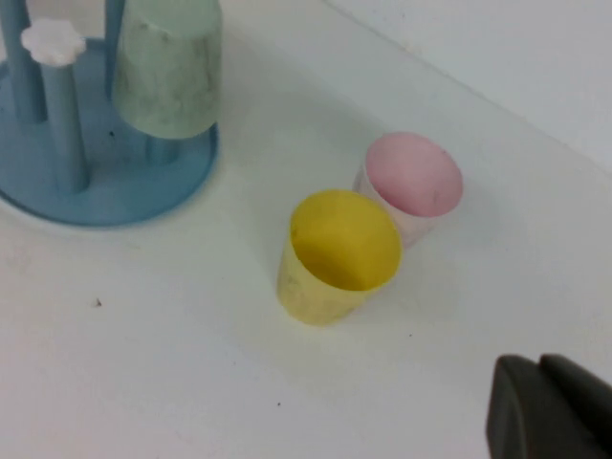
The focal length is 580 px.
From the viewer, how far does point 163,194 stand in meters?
0.438

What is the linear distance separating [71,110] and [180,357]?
0.170 m

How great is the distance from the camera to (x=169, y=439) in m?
0.357

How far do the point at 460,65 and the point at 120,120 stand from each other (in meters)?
0.342

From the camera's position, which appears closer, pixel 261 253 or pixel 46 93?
pixel 46 93

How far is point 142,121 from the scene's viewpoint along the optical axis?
389 millimetres

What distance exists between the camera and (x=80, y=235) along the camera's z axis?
409mm

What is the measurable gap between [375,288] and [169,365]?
144mm

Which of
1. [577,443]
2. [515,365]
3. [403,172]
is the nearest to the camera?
[577,443]

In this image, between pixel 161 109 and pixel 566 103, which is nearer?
pixel 161 109

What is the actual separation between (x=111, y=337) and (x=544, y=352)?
327 millimetres

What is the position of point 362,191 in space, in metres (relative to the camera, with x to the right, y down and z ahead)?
(0.040, -0.035, 0.399)

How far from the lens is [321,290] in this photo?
35.1 centimetres

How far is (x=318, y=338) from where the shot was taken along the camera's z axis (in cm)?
41.7

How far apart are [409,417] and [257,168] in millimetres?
227

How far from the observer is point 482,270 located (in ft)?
1.602

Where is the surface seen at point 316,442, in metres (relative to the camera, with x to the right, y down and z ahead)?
(0.008, 0.131, 0.380)

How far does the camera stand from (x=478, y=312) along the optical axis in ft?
1.527

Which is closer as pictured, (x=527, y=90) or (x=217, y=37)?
(x=217, y=37)

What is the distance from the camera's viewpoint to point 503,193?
0.540m

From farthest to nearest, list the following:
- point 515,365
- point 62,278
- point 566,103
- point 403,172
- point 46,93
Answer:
1. point 566,103
2. point 403,172
3. point 62,278
4. point 46,93
5. point 515,365

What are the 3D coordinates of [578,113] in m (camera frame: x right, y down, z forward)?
(0.267, -0.125, 0.570)

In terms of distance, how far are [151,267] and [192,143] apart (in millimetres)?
114
